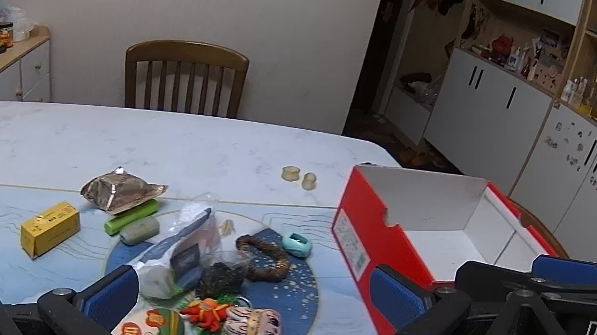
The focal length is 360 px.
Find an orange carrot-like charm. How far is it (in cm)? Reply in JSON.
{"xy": [206, 311], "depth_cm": 33.3}
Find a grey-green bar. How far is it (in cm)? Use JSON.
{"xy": [139, 232], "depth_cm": 41.6}
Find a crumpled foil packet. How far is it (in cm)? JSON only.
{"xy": [121, 192], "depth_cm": 43.2}
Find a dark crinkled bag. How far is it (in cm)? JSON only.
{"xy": [222, 278], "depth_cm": 36.0}
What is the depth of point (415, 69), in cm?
299.1
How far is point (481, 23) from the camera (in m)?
2.198
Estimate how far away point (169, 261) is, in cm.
32.7
